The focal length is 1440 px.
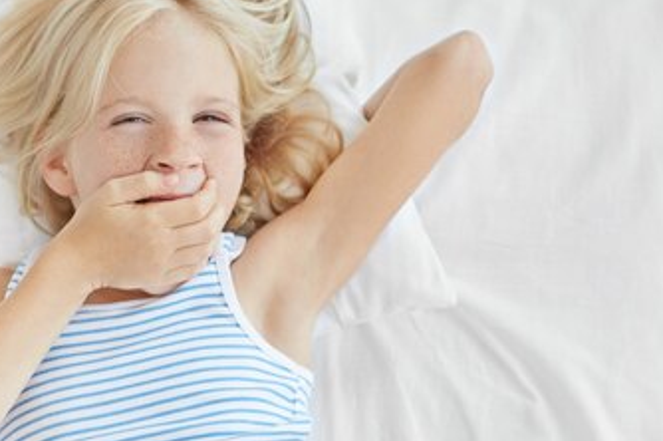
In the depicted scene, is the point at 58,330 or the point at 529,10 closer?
the point at 58,330

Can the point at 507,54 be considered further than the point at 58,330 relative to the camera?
Yes

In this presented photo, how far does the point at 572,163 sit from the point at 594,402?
0.88 ft

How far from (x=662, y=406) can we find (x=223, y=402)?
0.45m

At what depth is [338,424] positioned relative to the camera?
145cm

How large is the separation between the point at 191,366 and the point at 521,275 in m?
0.37

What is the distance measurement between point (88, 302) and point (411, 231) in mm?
336

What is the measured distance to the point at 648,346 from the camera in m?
1.48

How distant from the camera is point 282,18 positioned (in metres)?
1.50

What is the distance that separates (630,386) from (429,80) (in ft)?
1.22

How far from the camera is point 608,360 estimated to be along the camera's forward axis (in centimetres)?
148

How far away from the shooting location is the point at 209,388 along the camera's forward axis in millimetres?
1358

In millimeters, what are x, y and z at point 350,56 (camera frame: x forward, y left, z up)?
(1586, -21, 179)

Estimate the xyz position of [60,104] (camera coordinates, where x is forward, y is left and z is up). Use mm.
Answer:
(1409, 266, 114)

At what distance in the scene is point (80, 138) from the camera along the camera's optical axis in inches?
54.1

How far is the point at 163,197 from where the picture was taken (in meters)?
1.35

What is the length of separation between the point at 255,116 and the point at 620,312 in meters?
0.43

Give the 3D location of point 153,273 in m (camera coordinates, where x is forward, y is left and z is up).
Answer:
(1.35, 0.17, -0.05)

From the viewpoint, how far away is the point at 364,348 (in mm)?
1487

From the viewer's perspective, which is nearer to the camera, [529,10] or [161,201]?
[161,201]

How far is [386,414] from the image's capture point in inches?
57.4
